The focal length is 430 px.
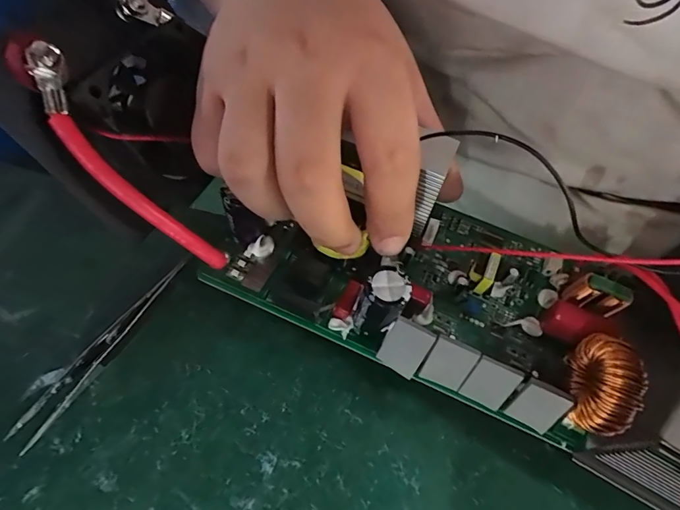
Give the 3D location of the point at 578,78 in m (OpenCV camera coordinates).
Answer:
(0.112, -0.083, 0.200)

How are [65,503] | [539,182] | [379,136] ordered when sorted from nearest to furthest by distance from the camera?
1. [379,136]
2. [65,503]
3. [539,182]

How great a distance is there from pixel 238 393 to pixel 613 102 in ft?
0.718

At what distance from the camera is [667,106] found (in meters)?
0.190

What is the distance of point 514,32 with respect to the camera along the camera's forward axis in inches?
7.91

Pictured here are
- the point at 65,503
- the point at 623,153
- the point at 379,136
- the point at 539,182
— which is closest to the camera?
the point at 379,136

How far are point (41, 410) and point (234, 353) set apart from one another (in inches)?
3.26

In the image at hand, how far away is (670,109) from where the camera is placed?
189 mm

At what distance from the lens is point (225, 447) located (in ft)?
0.602

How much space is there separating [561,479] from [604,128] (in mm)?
161

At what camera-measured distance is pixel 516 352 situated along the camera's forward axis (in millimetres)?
198

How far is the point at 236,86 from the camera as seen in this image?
15.4cm

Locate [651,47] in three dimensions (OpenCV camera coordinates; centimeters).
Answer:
(12.3, -8.2, 16.8)

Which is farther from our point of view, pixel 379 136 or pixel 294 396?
pixel 294 396

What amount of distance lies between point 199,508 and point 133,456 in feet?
0.118

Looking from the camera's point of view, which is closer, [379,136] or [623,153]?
[379,136]

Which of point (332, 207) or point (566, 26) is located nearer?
point (332, 207)

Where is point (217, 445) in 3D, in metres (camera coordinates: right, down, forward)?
(-0.053, 0.082, 0.184)

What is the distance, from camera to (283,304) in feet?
0.632

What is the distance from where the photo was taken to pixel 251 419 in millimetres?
190

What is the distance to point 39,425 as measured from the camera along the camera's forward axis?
7.07 inches

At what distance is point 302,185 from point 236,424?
0.115 meters

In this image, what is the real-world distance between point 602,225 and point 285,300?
6.86 inches
